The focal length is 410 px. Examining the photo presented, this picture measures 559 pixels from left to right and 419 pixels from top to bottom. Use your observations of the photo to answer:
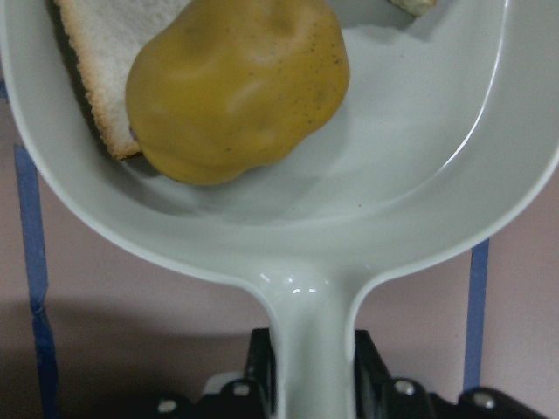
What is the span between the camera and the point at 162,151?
0.155 m

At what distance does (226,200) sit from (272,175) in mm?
25

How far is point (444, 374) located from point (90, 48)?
247 millimetres

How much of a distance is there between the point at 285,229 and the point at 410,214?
5.7cm

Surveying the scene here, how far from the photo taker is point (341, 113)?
0.197 meters

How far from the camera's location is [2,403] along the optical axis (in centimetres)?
21.8

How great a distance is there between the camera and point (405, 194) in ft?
0.634

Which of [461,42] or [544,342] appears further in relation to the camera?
[544,342]

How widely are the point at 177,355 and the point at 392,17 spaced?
0.204 meters

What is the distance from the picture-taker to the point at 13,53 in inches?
5.63

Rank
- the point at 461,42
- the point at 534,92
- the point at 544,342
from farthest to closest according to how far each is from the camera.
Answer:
the point at 544,342, the point at 461,42, the point at 534,92

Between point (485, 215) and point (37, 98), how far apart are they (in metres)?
0.173

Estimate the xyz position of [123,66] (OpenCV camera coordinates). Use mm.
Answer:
(-64, -58, 166)

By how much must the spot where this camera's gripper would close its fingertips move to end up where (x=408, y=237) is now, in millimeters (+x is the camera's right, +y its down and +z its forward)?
(40, -46, 5)

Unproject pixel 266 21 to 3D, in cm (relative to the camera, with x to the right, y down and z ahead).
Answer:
(-0.5, -6.3, 13.5)

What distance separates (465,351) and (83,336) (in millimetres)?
213

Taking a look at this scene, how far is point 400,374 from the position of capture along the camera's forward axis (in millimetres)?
234

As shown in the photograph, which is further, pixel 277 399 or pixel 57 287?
pixel 57 287

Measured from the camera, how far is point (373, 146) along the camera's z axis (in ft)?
0.642

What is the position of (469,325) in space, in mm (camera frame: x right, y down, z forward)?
(108, 66, 233)

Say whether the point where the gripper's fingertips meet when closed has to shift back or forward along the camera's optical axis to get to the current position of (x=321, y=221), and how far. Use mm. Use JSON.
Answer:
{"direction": "forward", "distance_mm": 32}

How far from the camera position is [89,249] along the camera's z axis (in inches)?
8.31

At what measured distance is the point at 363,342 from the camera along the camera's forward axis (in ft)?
0.474

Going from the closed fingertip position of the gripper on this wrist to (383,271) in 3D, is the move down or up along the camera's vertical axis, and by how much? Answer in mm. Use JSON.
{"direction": "up", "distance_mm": 35}

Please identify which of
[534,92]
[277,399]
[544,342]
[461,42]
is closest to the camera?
[277,399]

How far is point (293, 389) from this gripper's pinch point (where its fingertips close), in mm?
28
